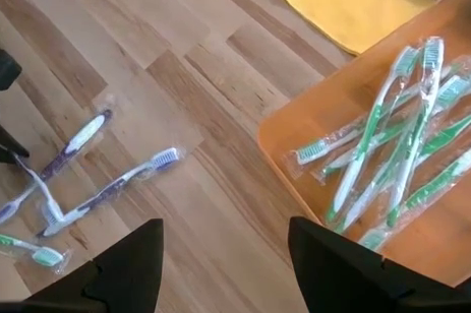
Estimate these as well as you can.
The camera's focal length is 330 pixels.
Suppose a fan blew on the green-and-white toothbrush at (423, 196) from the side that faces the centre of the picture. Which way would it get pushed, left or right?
Right.
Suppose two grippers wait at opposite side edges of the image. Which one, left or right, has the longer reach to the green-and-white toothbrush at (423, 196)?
Left.
